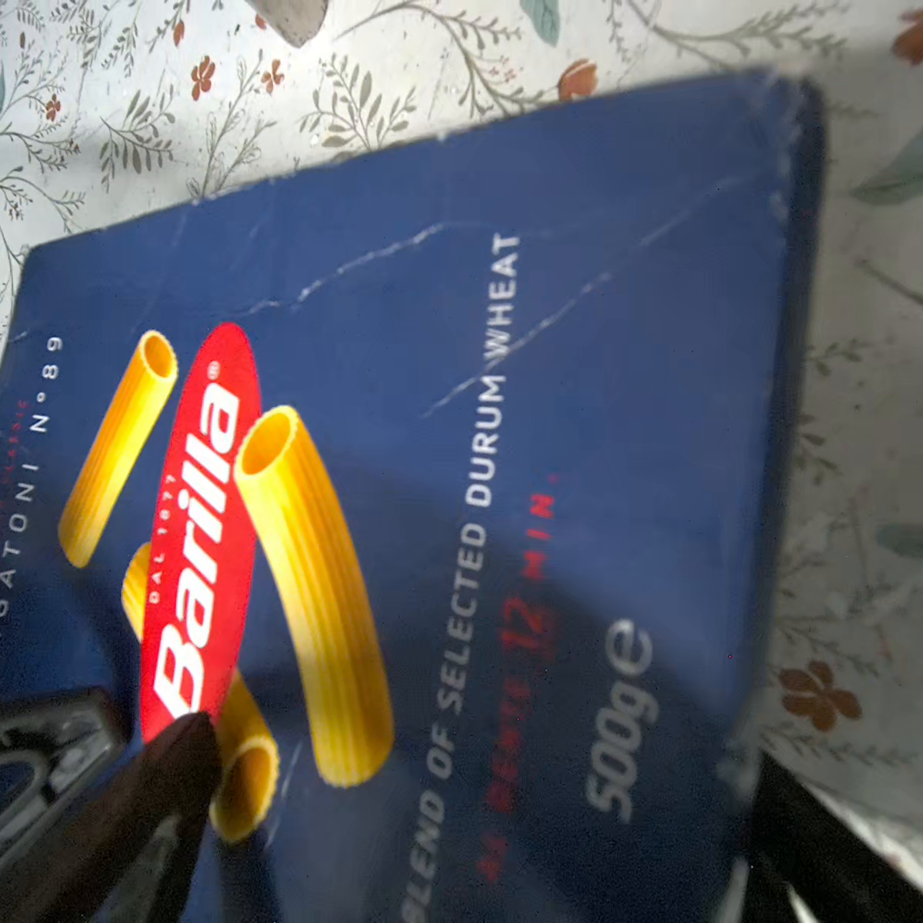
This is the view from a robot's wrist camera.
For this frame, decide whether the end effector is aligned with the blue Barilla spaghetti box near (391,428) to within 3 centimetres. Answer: no
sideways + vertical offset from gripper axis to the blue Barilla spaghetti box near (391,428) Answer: The sideways and vertical offset from the gripper's axis to the blue Barilla spaghetti box near (391,428) is 0.009 metres left and 0.053 metres up.
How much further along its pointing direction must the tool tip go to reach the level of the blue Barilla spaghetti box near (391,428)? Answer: Ignoring sideways offset, the blue Barilla spaghetti box near (391,428) is ahead of the fingertips along the gripper's axis by 0.015 metres.
